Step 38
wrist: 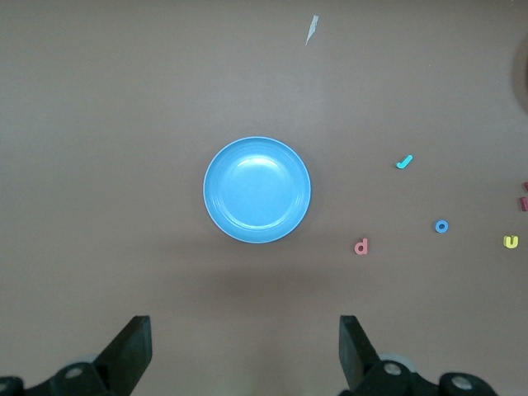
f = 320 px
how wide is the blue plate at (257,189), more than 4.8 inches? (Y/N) Y.
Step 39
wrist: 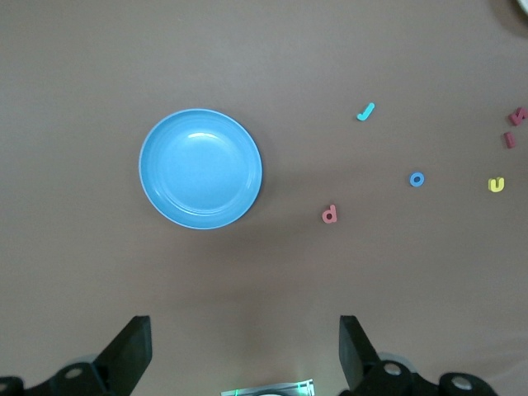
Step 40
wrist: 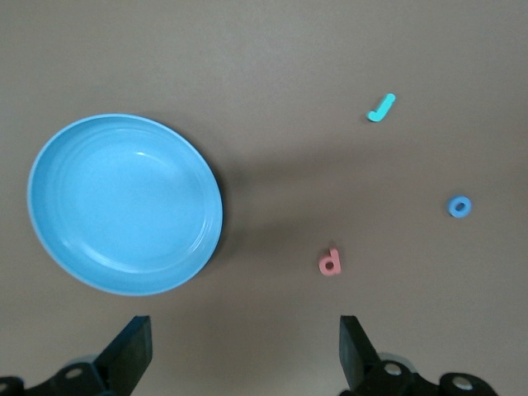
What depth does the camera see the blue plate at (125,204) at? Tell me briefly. 13.7 inches from the camera.
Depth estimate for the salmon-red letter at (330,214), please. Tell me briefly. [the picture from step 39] Approximately 22.2 inches.
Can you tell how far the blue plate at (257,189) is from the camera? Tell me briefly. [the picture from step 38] 23.9 inches, roughly.
